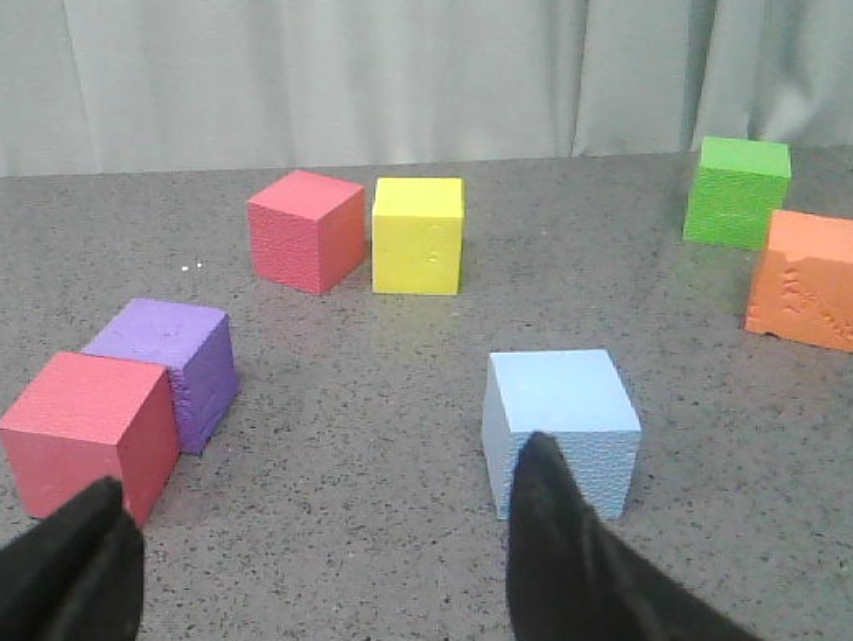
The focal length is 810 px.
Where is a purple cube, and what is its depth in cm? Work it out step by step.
Pixel: (185, 338)
Edges: (128, 305), (228, 405)
Size in the image = sqrt((228 - 128)^2 + (405 - 305)^2) = 141 px
Real size: about 8.0 cm
Depth = focal length * real size / size in the image = 810 * 8.0 / 141 = 46.0 cm
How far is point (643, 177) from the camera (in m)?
0.713
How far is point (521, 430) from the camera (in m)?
0.365
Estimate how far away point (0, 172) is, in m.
0.759
